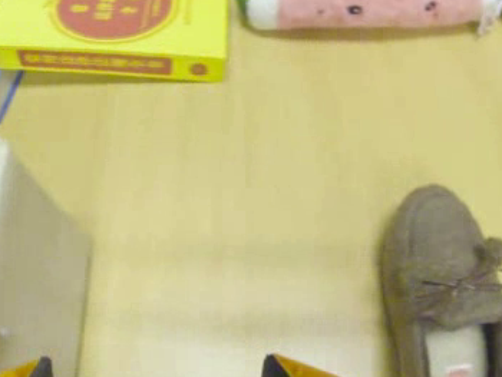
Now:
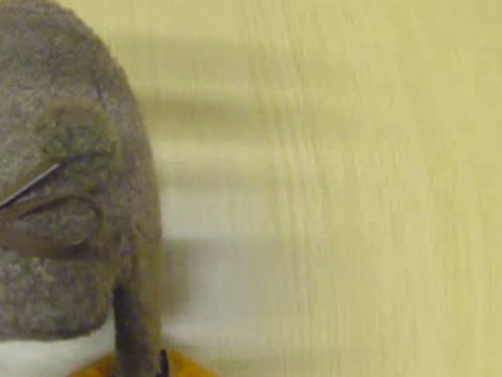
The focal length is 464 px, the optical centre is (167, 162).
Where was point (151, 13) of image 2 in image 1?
[466, 185]
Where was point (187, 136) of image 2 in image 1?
hidden
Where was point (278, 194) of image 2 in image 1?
out of view
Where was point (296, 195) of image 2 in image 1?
out of view
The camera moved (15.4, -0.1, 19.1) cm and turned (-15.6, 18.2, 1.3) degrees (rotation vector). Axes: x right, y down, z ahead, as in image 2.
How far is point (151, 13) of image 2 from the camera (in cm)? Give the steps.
Match in image 1: (466, 185)
Lens distortion: too large to triangulate
Estimated depth ~ 22.1 cm
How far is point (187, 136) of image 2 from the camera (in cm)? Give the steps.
Match in image 1: hidden, so can't triangulate
Estimated depth ~ 19.9 cm
